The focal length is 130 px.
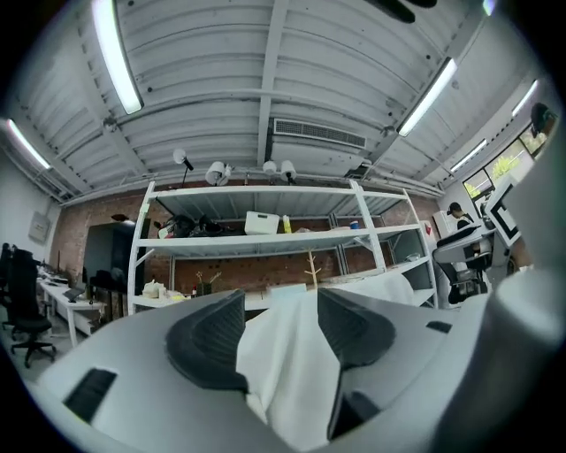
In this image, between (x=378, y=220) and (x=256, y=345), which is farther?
(x=378, y=220)

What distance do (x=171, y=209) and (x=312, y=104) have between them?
1.892 m

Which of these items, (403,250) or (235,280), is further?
(403,250)

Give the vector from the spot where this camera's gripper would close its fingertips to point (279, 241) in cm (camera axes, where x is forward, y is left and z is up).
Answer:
(78.6, 4.0, -4.8)

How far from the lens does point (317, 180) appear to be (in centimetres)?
200.2

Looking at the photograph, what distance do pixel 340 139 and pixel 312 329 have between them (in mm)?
1852

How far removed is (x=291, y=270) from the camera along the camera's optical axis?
4.758ft

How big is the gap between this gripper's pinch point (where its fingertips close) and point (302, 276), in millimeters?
1452

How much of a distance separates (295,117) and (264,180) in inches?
36.85

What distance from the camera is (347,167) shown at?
181.3cm

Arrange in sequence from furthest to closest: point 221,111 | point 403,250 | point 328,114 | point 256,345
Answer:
point 403,250, point 328,114, point 221,111, point 256,345

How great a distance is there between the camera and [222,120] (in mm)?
1249

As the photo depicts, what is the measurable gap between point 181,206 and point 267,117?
1243 millimetres

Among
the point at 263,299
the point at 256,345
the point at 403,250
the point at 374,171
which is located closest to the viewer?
the point at 256,345

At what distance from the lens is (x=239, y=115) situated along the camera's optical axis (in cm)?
123.4

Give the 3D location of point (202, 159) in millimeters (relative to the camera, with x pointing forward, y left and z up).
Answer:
(1719, 1221, 1008)

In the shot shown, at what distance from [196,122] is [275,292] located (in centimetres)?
196.6

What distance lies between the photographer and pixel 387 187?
2241 millimetres

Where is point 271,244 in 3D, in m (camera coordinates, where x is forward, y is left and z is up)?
(0.986, 0.088, -0.138)

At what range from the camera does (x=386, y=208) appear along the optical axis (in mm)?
1650

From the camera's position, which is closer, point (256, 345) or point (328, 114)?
point (256, 345)

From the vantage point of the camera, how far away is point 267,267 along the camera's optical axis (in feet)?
4.637

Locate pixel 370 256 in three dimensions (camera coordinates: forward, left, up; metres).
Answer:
(1.698, -1.254, -0.432)

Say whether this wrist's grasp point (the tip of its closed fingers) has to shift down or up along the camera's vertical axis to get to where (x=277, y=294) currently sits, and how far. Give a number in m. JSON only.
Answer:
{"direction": "down", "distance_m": 0.388}

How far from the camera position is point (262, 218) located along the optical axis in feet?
3.051

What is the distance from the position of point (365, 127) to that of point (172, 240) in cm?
254.1

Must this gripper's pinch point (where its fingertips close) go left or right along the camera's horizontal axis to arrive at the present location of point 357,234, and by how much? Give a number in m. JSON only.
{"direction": "right", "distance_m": 0.606}
